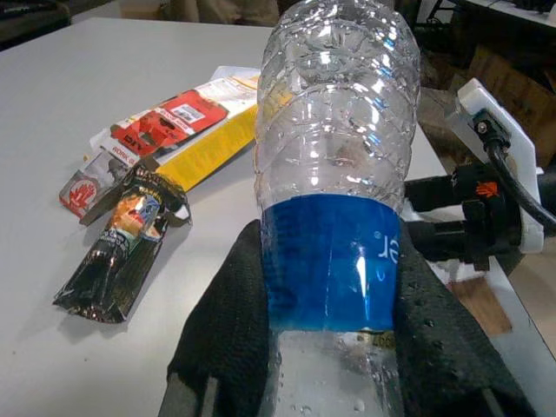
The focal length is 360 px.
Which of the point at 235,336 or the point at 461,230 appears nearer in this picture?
the point at 235,336

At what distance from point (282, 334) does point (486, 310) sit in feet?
0.71

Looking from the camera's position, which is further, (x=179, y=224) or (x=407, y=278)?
(x=179, y=224)

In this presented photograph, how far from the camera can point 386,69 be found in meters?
0.10

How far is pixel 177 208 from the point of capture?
0.26 meters

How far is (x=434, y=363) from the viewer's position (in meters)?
0.06

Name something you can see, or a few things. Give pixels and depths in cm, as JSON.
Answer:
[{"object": "dark snack wrapper", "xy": [122, 243], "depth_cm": 21.5}, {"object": "bottle", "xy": [334, 139], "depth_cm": 8.1}]

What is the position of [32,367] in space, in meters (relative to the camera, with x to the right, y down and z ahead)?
(-0.130, 0.083, 0.187)

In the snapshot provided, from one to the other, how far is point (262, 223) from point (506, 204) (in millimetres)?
183

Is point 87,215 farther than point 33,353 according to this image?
Yes

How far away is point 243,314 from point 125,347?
0.17m

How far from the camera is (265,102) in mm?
101

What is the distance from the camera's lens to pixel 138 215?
0.755 feet

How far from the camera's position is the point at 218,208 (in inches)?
11.74

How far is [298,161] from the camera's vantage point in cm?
7.8

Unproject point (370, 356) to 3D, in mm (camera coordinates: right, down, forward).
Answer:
(17, 27, 65)

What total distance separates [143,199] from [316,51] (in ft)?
0.58

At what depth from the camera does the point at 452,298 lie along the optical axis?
70 mm
